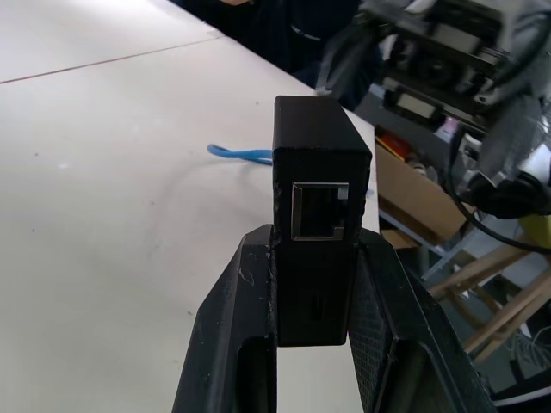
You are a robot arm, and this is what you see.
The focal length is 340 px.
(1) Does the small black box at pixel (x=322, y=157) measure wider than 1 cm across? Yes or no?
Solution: yes
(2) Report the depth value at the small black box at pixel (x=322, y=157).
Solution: 7.3 cm
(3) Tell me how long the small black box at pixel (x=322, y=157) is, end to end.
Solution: 7.1 cm
